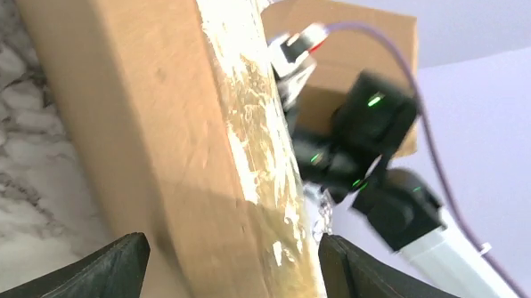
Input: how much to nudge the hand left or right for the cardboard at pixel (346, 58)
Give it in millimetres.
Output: right by 133 millimetres
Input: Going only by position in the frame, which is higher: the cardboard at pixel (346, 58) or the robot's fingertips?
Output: the cardboard at pixel (346, 58)
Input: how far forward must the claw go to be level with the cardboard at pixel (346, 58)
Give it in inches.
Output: 13.6 inches
